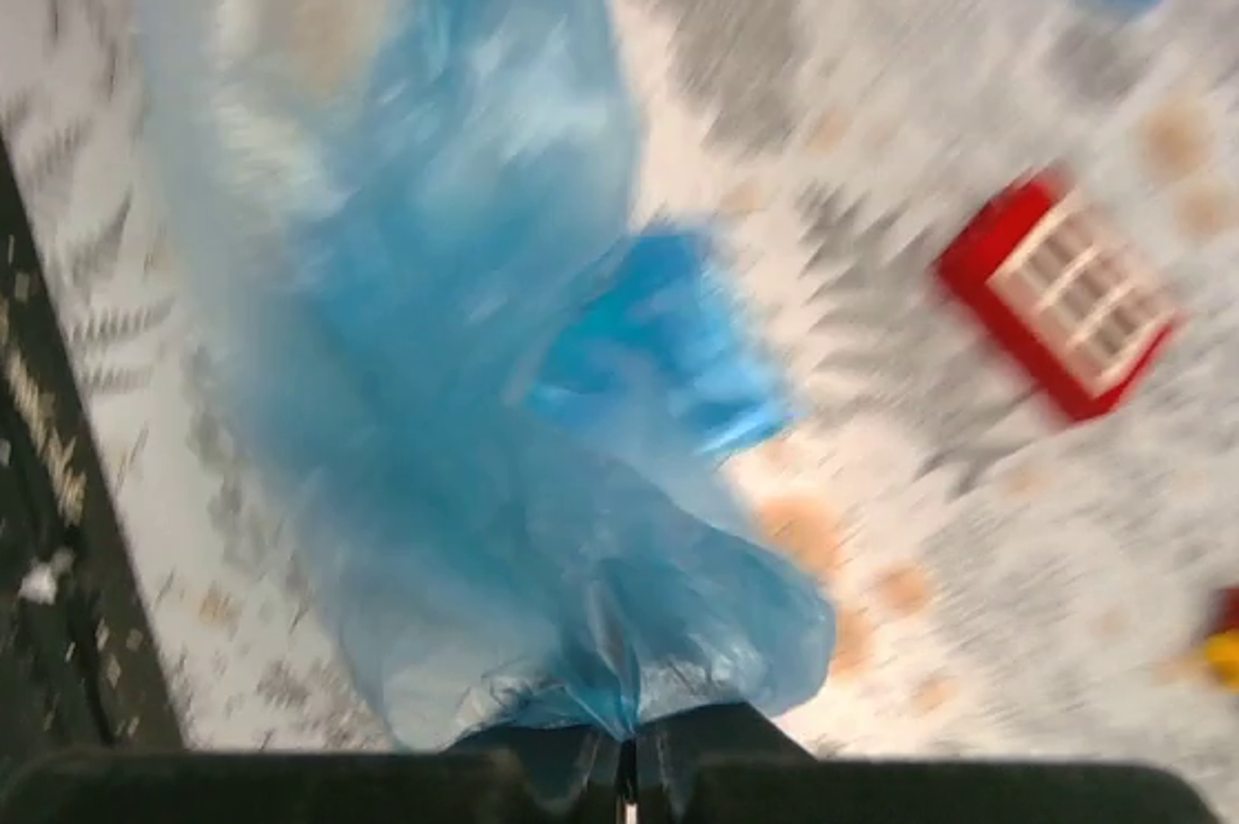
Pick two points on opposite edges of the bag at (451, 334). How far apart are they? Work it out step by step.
True span ≈ 19.5 cm
Edges: (225, 400), (713, 259)
Span in pixels = √((713 - 225)² + (400 - 259)²) = 508 px
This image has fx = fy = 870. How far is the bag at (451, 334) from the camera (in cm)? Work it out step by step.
Depth = focal length × true span / span in pixels = 870 × 19.5 / 508 = 33.4 cm
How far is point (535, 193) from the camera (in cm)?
33.6
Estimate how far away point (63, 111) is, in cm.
31.3
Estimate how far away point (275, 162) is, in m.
0.312
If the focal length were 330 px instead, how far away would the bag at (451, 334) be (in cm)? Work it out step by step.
Depth = focal length × true span / span in pixels = 330 × 19.5 / 508 = 12.7 cm
